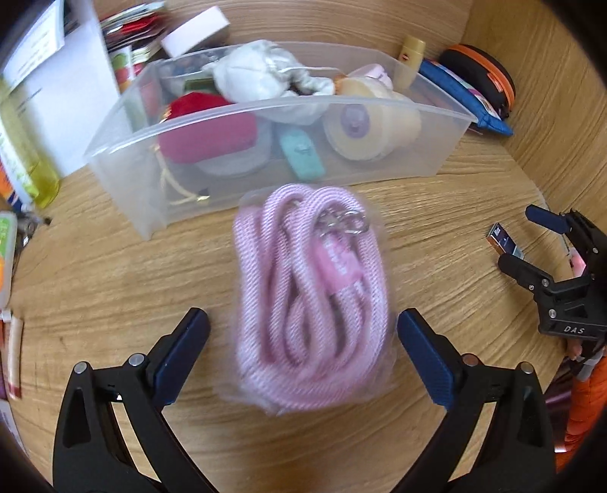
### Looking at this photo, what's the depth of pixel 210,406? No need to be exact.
9 centimetres

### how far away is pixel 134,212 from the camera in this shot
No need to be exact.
11 centimetres

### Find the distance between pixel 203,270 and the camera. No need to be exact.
13 centimetres

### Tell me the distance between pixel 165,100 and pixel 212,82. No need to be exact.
6 centimetres

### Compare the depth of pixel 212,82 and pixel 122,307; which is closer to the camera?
pixel 122,307

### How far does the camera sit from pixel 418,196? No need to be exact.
17 centimetres

